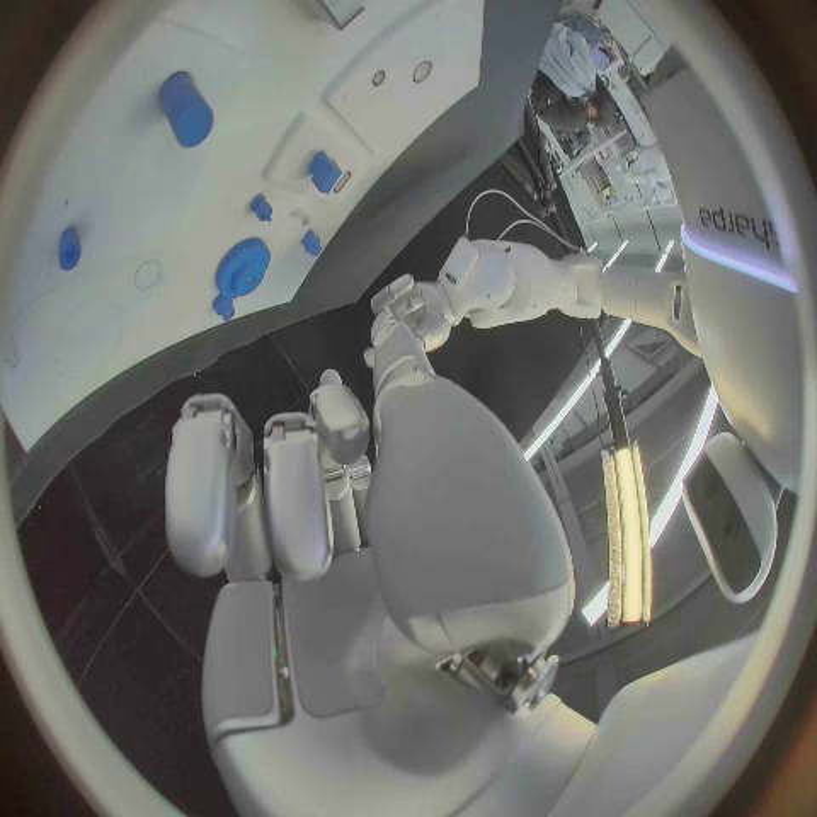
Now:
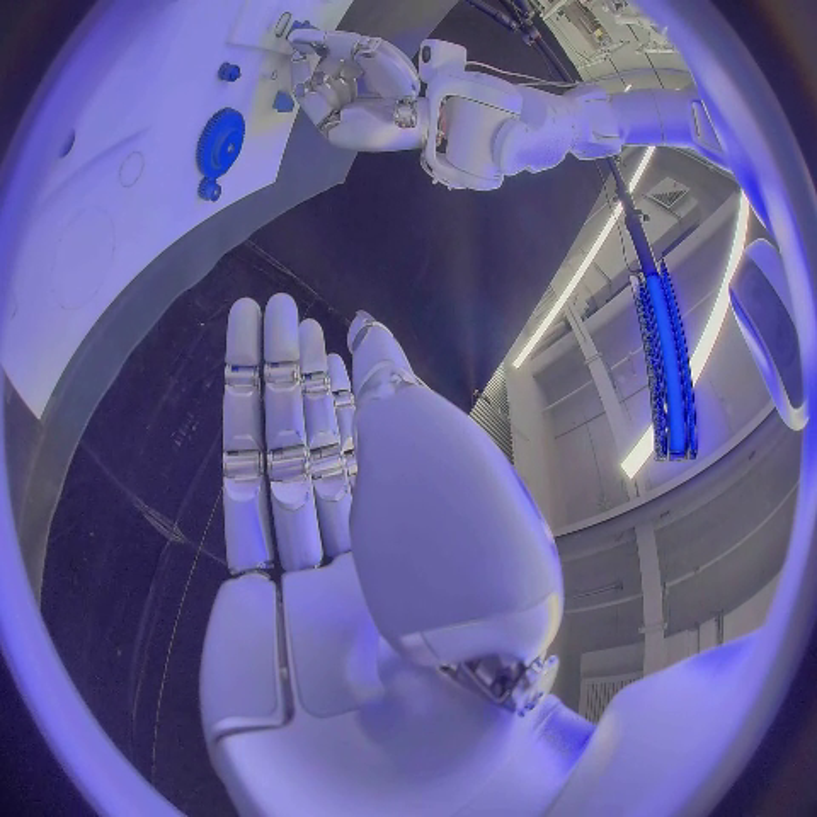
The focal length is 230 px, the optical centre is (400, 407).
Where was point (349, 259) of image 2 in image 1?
[345, 368]
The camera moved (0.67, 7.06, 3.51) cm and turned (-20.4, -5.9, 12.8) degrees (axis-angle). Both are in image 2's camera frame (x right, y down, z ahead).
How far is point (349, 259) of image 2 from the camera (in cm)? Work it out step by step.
Match in image 1: (345, 368)
Lens distortion: too large to triangulate
Depth by eye ≈ 89.9 cm
